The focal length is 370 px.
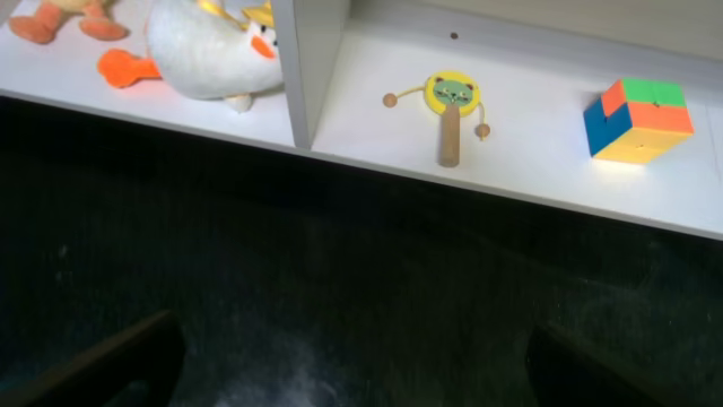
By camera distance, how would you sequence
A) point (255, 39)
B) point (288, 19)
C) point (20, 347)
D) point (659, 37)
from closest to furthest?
1. point (288, 19)
2. point (255, 39)
3. point (20, 347)
4. point (659, 37)

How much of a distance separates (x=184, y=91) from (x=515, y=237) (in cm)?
35.0

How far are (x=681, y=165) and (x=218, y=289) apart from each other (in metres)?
0.445

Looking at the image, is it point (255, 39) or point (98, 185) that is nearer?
point (255, 39)

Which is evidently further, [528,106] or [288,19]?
[528,106]

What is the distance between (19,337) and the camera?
32.9 cm

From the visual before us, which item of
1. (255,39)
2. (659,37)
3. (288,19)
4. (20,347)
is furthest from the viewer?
(659,37)

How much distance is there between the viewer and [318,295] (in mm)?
361

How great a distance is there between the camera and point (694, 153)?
0.339 meters

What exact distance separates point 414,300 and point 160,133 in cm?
33.1

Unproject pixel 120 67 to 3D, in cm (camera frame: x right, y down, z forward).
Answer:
(-20.6, -12.0, 31.6)

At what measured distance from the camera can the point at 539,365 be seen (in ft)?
0.305

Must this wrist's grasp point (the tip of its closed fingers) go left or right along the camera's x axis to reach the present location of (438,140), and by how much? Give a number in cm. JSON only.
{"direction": "right", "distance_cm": 6.9}

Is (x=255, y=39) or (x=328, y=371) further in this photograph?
(x=328, y=371)

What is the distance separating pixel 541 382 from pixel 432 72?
1.029ft

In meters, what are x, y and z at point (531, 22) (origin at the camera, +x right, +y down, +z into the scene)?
(0.180, -0.193, 0.384)

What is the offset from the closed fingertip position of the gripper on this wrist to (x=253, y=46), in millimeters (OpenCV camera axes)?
(-78, -148, 171)

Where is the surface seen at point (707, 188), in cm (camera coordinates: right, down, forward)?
(30.9, -1.7, 32.6)

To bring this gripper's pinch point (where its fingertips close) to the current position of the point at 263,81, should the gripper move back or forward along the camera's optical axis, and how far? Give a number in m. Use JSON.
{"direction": "forward", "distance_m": 0.189}

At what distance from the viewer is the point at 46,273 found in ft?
1.148

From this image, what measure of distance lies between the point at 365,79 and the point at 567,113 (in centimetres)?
19.3

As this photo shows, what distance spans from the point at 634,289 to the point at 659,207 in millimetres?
115

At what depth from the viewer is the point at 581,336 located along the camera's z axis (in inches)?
14.32

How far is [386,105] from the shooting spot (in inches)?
13.14

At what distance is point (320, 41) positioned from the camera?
27.9 centimetres

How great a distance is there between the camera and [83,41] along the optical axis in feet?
1.121

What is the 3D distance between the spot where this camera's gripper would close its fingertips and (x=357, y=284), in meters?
0.272
